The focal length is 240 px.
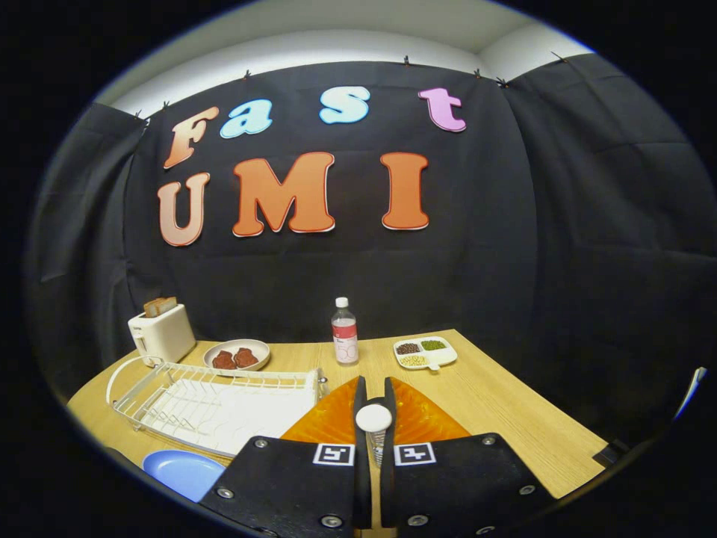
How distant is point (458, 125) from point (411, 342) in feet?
2.96

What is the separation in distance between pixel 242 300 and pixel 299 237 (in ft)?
1.04

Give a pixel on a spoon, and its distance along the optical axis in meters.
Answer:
[374, 418], 0.084 meters

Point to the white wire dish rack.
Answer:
(216, 403)

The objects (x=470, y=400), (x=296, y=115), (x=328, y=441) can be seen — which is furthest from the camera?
(x=296, y=115)

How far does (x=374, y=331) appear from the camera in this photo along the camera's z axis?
79.0cm

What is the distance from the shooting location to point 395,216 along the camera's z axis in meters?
0.76

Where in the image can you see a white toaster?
[161,334]

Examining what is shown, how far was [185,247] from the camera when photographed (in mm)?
750

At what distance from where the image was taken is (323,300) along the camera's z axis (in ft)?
2.55

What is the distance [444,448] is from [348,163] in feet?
2.72

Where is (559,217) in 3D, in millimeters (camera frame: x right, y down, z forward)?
(661, -211, 593)

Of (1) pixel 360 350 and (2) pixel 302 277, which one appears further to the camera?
(2) pixel 302 277

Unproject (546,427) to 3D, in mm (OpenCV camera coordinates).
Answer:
(304, 295, 220)

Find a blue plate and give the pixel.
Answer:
(183,472)

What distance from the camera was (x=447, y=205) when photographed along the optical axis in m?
0.76

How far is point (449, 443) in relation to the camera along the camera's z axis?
0.06 m

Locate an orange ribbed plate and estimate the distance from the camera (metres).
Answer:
(422,418), 0.085 metres

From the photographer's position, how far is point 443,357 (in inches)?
20.49

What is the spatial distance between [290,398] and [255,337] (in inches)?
17.35

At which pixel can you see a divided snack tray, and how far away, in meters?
(424, 352), 0.559 meters

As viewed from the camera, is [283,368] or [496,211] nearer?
[283,368]

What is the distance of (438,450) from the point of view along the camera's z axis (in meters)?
0.06
